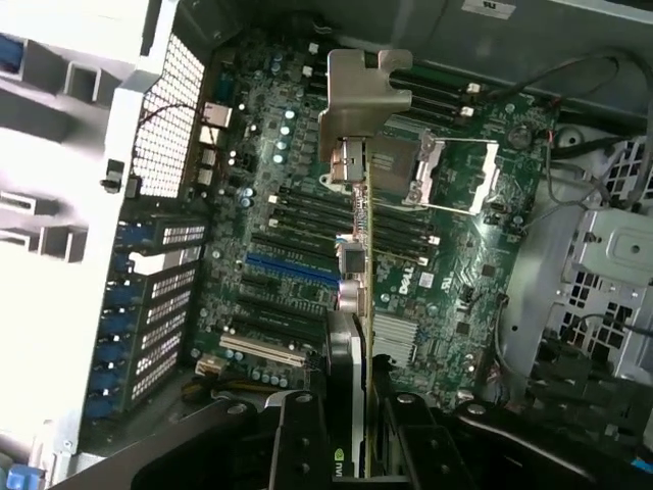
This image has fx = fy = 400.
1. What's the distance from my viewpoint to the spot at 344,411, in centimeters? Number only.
13.1
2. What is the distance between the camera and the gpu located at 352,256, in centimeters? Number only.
15.3
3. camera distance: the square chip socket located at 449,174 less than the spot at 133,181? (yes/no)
no
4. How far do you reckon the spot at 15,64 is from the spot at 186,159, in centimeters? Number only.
18.0
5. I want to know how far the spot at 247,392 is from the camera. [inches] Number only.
14.8
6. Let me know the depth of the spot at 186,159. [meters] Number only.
0.338
